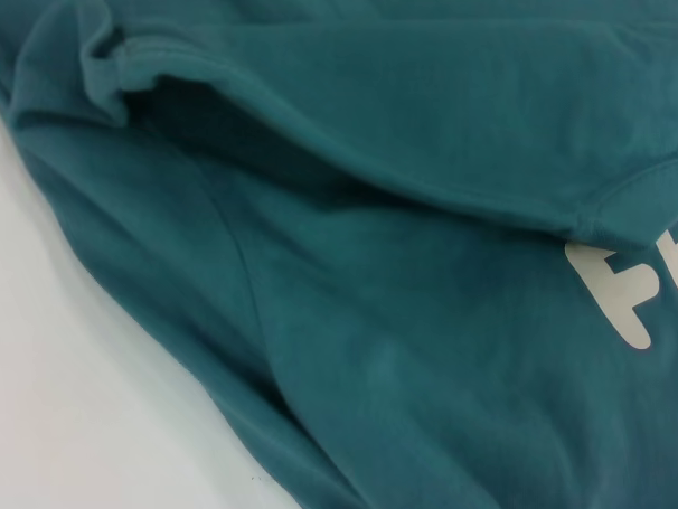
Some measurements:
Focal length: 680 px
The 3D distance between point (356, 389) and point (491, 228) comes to 8 centimetres.
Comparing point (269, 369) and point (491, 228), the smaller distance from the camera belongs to point (269, 369).
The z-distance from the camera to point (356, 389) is 19 centimetres.
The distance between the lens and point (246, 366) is 19 centimetres.
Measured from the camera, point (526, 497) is 20 centimetres away.
